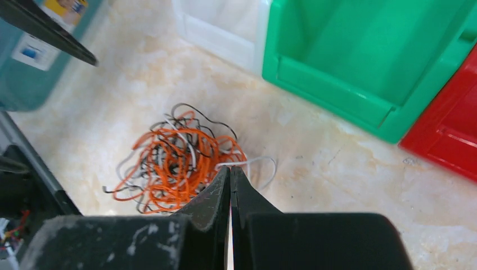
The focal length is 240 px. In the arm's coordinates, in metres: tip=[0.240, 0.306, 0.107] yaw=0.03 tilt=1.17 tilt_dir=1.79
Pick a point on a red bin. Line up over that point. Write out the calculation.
Red bin: pixel (439, 139)
Where the gripper would land: (272, 182)
Error right in the image ≈ 0.121 m
Error up in the image ≈ 0.019 m
Image right, in the arm's axes = (cos(yaw), sin(yaw)) = (cos(0.03), sin(0.03)) = (1.000, 0.030)
Image up, in the arm's axes = (-sin(yaw), cos(yaw)) = (-0.030, 1.000)
Move = error right * image right + error up * image up = 0.121 * (1.000, 0.030) + 0.019 * (-0.030, 1.000) = (0.120, 0.023) m
Goal = tip + move = (0.240, 0.306) + (0.120, 0.023) = (0.360, 0.329) m
Distance to move = sqrt(0.120^2 + 0.023^2) = 0.122 m
Already lined up (within 0.02 m)? 0.122 >= 0.02, so no
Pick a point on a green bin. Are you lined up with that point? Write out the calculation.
Green bin: pixel (367, 55)
Where the gripper would land: (272, 182)
Error right in the image ≈ 0.093 m
Error up in the image ≈ 0.108 m
Image right, in the arm's axes = (cos(yaw), sin(yaw)) = (cos(0.03), sin(0.03)) = (1.000, 0.030)
Image up, in the arm's axes = (-sin(yaw), cos(yaw)) = (-0.030, 1.000)
Move = error right * image right + error up * image up = 0.093 * (1.000, 0.030) + 0.108 * (-0.030, 1.000) = (0.090, 0.111) m
Goal = tip + move = (0.240, 0.306) + (0.090, 0.111) = (0.330, 0.417) m
Distance to move = sqrt(0.090^2 + 0.111^2) = 0.143 m
Lined up (within 0.02 m)? 0.143 >= 0.02, so no
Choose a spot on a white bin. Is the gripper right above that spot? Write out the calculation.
White bin: pixel (225, 36)
Where the gripper would land: (272, 182)
Error right in the image ≈ -0.027 m
Error up in the image ≈ 0.132 m
Image right, in the arm's axes = (cos(yaw), sin(yaw)) = (cos(0.03), sin(0.03)) = (1.000, 0.030)
Image up, in the arm's axes = (-sin(yaw), cos(yaw)) = (-0.030, 1.000)
Move = error right * image right + error up * image up = -0.027 * (1.000, 0.030) + 0.132 * (-0.030, 1.000) = (-0.031, 0.131) m
Goal = tip + move = (0.240, 0.306) + (-0.031, 0.131) = (0.209, 0.437) m
Distance to move = sqrt((-0.031)^2 + 0.131^2) = 0.135 m
Lined up (within 0.02 m)? 0.135 >= 0.02, so no
